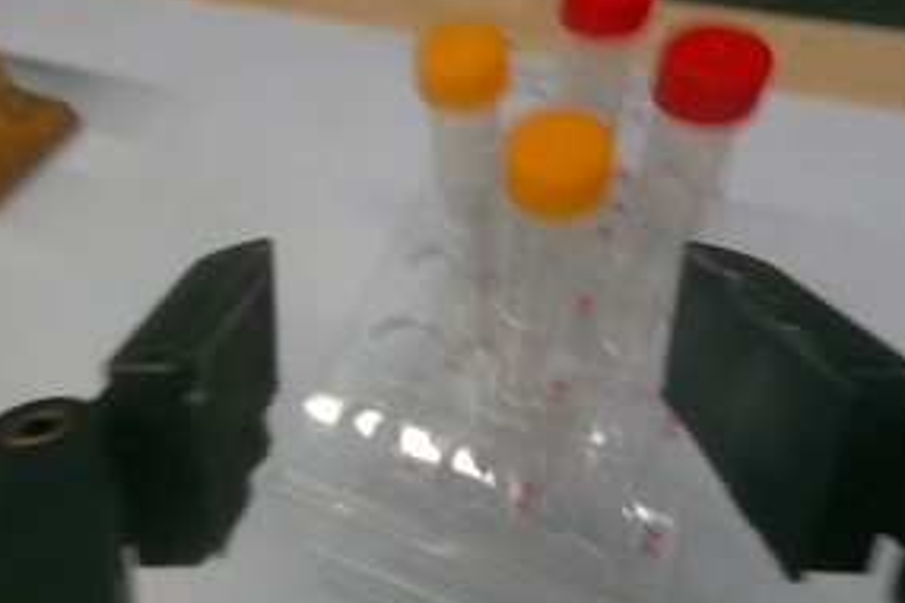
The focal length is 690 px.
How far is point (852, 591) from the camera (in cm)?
18.3
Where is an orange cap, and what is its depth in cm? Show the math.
Position in the image: (557, 144)
Edge pixels: (558, 106), (558, 217)
Size in pixels = 217 − 106 = 111 px
True size ≈ 2.1 cm
Distance from the camera = focal length × true size / size in pixels = 690 × 2.1 / 111 = 13.1 cm
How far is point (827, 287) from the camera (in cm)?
24.3
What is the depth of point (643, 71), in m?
0.359
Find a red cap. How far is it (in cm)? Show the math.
Position in the image: (716, 55)
Edge pixels: (661, 62), (759, 87)
Size in pixels = √((759 − 661)² + (87 − 62)²) = 101 px
True size ≈ 1.8 cm
Distance from the camera = focal length × true size / size in pixels = 690 × 1.8 / 101 = 12.3 cm
